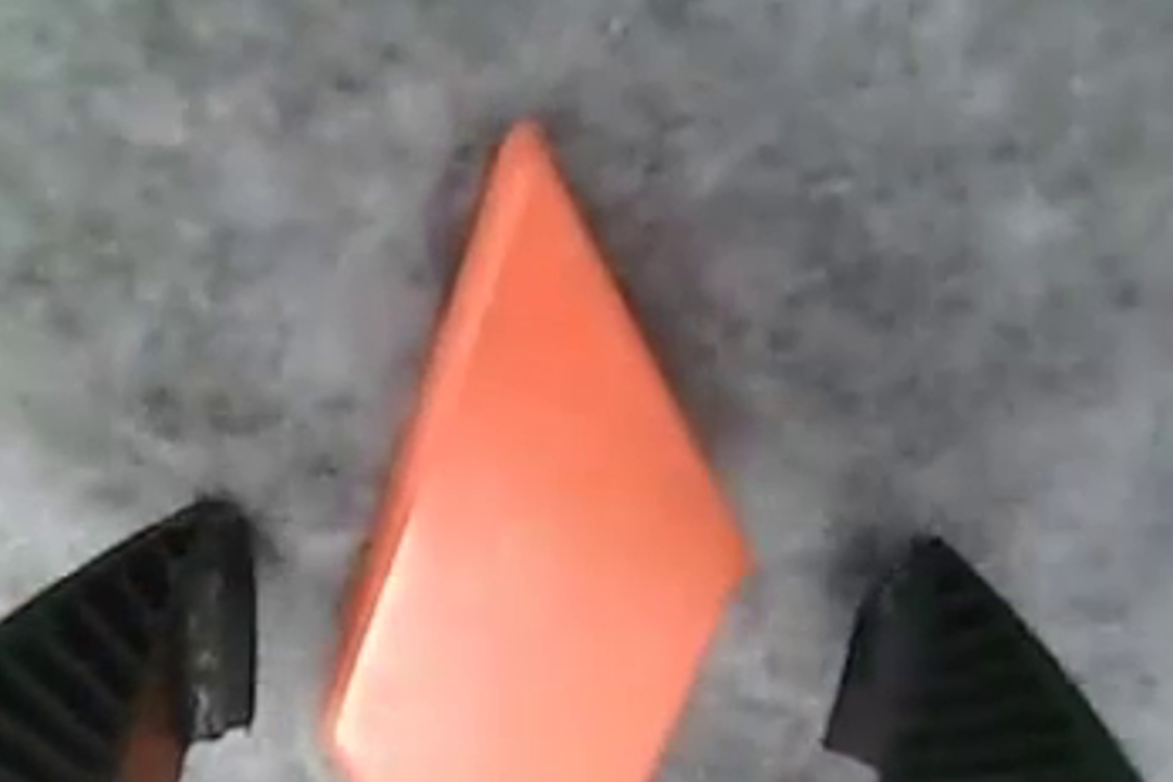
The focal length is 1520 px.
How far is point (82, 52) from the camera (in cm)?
10.2
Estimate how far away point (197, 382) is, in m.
0.112
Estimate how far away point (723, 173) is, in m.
0.103
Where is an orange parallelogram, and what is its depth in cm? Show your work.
Location: (557, 557)
Endpoints: (377, 528), (711, 637)
Apparent size = √((711 - 377)² + (637 - 528)²) = 351 px
Actual size ≈ 2.5 cm
Distance = focal length × actual size / apparent size = 1520 × 2.5 / 351 = 10.8 cm
